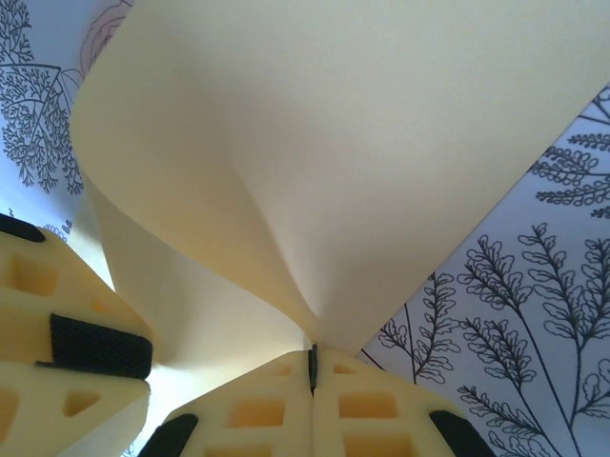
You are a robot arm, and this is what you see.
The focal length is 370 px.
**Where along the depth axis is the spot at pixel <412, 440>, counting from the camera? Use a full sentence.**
The scene depth at the spot at pixel <412, 440> is 5.7 centimeters.

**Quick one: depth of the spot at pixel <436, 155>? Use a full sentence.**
The distance from the camera to the spot at pixel <436, 155> comes out to 7.6 centimeters.

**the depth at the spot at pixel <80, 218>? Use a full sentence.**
Looking through the camera, the spot at pixel <80, 218> is about 12.7 centimeters away.

